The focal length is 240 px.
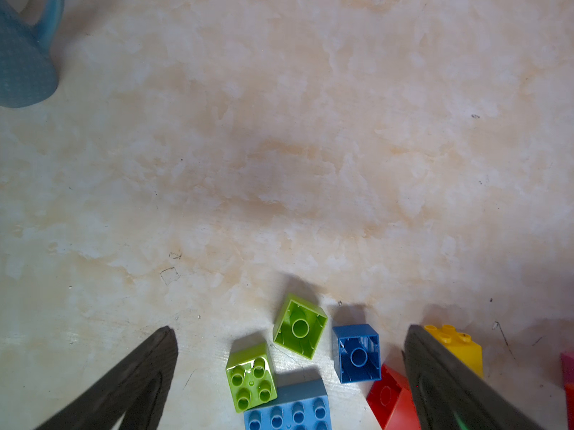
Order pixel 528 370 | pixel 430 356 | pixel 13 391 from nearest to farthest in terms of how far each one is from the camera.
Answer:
1. pixel 430 356
2. pixel 13 391
3. pixel 528 370

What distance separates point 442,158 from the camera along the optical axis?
0.220 m

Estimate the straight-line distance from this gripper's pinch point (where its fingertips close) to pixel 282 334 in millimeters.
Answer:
95

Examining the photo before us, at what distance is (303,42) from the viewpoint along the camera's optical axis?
0.697ft

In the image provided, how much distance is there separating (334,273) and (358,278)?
0.022 meters

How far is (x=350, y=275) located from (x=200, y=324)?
130mm

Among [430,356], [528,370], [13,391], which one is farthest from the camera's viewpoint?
[528,370]

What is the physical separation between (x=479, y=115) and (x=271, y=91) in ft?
0.645

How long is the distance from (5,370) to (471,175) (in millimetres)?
411

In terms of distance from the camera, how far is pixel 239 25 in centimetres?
20.8

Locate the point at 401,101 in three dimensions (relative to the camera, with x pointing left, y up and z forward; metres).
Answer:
(-0.106, 0.098, 0.219)

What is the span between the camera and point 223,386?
198 millimetres

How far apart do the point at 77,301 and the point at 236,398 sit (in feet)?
0.466

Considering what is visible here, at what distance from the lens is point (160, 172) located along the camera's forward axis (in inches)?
7.82

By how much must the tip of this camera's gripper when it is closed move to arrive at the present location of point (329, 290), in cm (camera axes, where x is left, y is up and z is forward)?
(-3.6, -1.2, 11.1)

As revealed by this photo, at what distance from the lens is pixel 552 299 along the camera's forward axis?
225mm

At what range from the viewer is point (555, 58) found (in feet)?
0.768

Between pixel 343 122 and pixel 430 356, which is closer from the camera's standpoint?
pixel 430 356

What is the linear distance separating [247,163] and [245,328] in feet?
0.423

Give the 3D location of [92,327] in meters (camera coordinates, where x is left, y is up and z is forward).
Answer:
(0.152, -0.082, 0.191)

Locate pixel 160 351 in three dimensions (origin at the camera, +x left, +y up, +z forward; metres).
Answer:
(0.043, -0.044, 0.084)

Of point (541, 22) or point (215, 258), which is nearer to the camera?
point (215, 258)

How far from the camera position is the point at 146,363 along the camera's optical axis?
7.5 cm

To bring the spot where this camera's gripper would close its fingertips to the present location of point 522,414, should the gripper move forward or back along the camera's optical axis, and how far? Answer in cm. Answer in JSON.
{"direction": "back", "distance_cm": 3.5}

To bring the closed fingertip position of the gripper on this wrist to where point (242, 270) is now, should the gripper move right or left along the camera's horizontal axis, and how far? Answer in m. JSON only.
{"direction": "left", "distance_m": 0.037}

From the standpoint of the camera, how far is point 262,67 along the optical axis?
0.684 ft
